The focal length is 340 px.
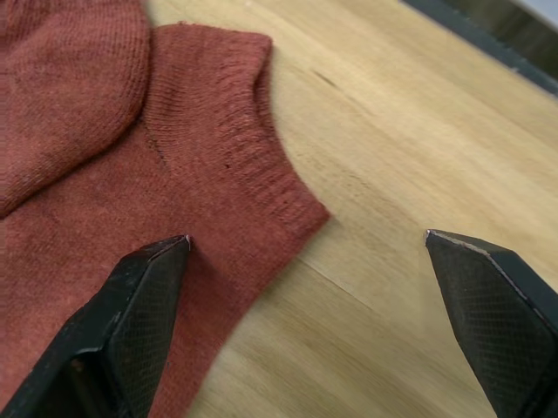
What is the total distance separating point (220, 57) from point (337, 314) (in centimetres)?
9.2

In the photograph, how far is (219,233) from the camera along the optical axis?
10.3 centimetres

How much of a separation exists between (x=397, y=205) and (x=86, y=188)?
99 mm

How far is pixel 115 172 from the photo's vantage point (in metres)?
0.106

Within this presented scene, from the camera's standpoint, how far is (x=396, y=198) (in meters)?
0.113

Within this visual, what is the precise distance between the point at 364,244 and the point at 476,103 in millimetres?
64

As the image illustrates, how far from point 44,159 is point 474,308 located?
12.2cm

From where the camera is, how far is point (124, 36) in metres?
0.109

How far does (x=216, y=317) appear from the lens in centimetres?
10.2

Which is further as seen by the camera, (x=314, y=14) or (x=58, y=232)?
(x=314, y=14)

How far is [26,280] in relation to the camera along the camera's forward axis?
98 mm

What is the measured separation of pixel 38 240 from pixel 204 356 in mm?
60

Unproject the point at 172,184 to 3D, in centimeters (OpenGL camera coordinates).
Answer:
(-3.4, 0.7, -10.5)

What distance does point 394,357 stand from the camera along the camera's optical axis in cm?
10.5

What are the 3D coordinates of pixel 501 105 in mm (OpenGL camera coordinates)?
(77, 35, -118)

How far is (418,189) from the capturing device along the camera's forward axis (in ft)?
0.371

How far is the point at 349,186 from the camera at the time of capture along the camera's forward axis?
0.368ft

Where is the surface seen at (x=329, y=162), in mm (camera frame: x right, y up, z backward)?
(15, 15, -113)

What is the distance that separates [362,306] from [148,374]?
0.064 meters
